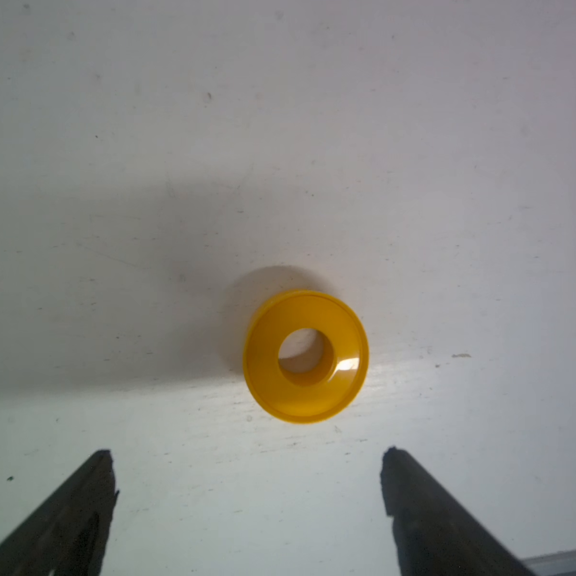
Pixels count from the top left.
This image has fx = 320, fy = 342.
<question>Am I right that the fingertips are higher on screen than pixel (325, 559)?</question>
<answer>Yes.</answer>
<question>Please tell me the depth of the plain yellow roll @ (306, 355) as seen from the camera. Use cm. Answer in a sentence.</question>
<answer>It's 15.8 cm away.</answer>
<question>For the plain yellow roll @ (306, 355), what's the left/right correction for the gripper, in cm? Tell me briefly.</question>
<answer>2.3 cm right, roughly.</answer>
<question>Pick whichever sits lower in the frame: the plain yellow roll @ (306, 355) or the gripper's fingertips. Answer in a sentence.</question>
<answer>The gripper's fingertips are lower in the frame.</answer>
